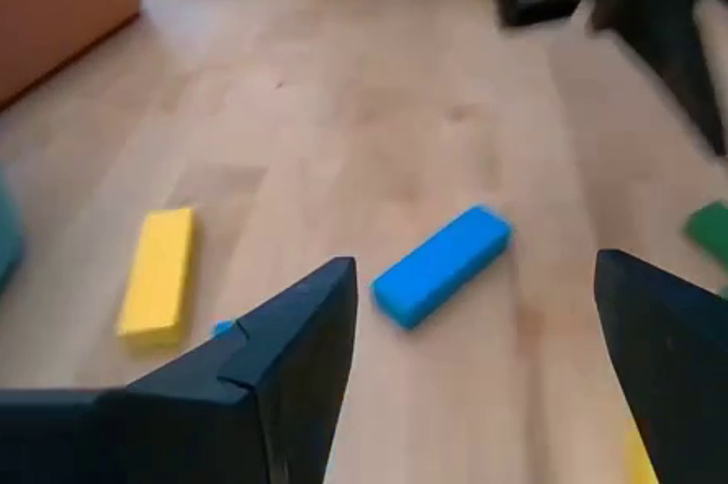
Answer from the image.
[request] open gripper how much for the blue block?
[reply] Around 2.8 cm, I'd say.
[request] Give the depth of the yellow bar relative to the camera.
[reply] Somewhere near 24.1 cm.
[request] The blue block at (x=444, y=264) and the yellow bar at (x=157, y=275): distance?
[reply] That's roughly 13.1 cm.
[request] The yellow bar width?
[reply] Something like 2.9 cm.
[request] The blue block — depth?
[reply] It's about 25.0 cm away.
